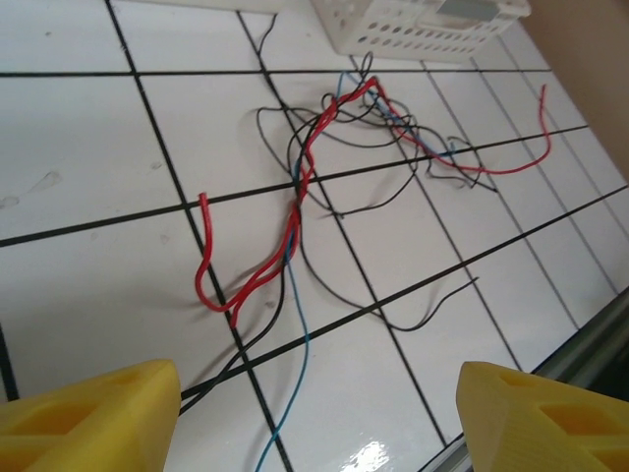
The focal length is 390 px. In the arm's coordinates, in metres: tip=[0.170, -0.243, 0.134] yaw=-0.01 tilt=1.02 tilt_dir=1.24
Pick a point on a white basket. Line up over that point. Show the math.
White basket: at (430, 29)
Spot straight below the gripper: (200, 409)
Error right in the picture: about 0.155 m
Error up in the picture: about 0.324 m
Picture right, in the arm's axes = (cos(yaw), sin(yaw)) = (cos(-0.01), sin(-0.01)) = (1.000, -0.010)
Picture up, in the arm's axes = (-sin(yaw), cos(yaw)) = (0.010, 1.000)
Move = error right * picture right + error up * picture up = 0.155 * (1.000, -0.010) + 0.324 * (0.010, 1.000) = (0.158, 0.322) m
Target = tip + move = (0.170, -0.243) + (0.158, 0.322) = (0.328, 0.079) m
Length of the move = sqrt(0.158^2 + 0.322^2) = 0.359 m
Lined up already (within 0.02 m)? 0.359 >= 0.02, so no
